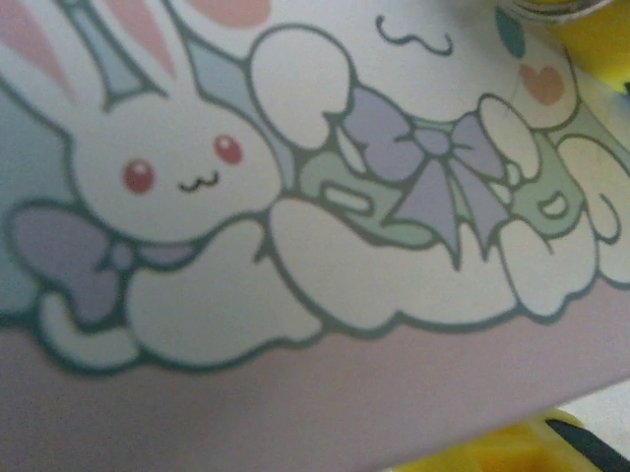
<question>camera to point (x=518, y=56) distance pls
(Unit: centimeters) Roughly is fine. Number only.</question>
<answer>5</answer>
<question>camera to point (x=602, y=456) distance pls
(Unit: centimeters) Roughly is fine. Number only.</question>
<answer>5</answer>
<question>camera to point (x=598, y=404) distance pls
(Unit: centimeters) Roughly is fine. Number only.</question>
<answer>15</answer>
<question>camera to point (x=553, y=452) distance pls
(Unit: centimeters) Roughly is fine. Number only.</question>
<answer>5</answer>
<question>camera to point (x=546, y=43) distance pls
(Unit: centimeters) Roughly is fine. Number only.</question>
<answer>5</answer>
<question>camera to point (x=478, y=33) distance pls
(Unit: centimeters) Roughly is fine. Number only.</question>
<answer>5</answer>
